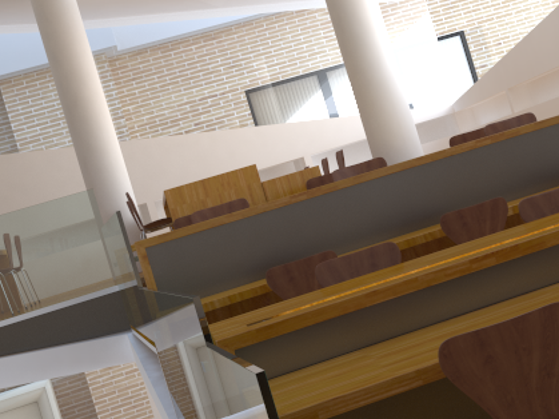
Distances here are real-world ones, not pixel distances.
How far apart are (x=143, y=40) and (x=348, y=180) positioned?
25.1 feet

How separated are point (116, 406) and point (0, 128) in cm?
343

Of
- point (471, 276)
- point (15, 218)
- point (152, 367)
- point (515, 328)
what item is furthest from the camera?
point (15, 218)

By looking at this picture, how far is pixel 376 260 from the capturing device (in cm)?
524

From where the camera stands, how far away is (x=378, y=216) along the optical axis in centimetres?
697

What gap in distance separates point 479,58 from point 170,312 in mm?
8566

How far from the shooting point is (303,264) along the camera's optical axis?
20.3 feet

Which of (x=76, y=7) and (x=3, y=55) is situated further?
(x=3, y=55)

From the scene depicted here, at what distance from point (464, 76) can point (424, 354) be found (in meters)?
10.6

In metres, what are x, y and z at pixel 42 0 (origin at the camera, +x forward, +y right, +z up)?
(11.93, -2.33, 2.06)

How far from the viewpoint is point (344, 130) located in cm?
1406

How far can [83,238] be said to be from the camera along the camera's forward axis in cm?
932

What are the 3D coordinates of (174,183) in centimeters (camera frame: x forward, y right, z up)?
(1385, -120, 31)

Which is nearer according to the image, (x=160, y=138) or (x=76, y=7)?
(x=76, y=7)

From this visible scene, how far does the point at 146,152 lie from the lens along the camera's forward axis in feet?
45.4

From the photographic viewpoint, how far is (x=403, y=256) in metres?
6.93

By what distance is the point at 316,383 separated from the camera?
11.9 feet

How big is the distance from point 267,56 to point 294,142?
3.65ft

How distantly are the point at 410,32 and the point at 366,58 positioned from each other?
4778 mm

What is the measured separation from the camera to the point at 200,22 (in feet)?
46.5

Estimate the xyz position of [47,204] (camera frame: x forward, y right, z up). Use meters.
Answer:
(9.30, -1.75, 0.04)

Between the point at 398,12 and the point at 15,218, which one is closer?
the point at 15,218

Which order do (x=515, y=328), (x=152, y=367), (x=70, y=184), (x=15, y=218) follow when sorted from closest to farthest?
(x=515, y=328) < (x=152, y=367) < (x=15, y=218) < (x=70, y=184)
